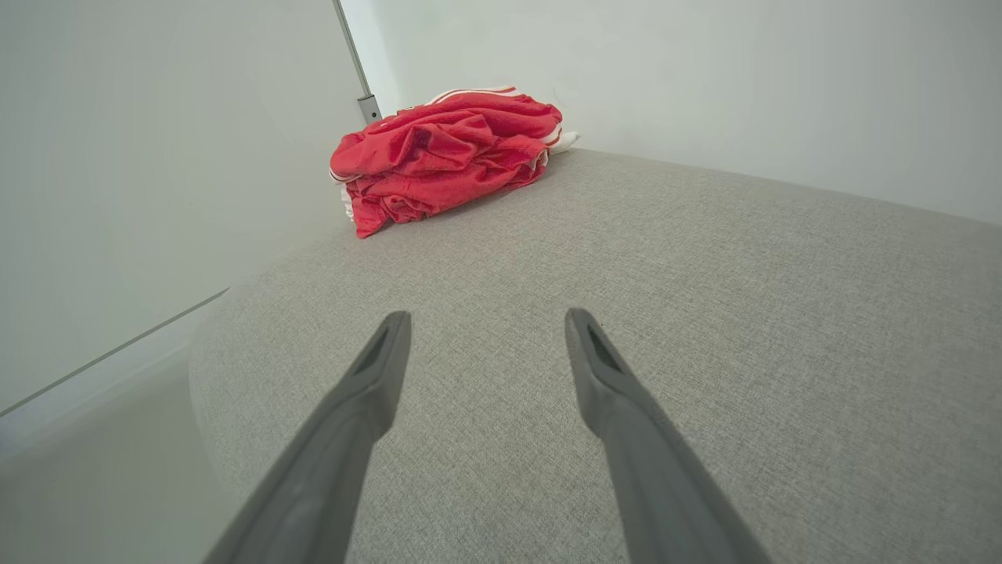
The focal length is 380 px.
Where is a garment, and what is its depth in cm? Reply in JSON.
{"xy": [447, 153], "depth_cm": 35.9}
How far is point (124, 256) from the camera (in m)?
0.85
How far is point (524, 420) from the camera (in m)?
0.20
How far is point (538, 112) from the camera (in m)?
0.41
